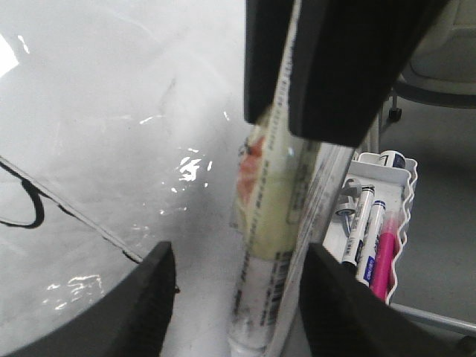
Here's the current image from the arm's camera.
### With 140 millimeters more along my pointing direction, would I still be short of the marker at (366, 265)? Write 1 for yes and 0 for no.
1

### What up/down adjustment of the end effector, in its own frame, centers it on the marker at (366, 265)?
159 millimeters down

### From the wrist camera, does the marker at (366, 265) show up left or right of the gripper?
right

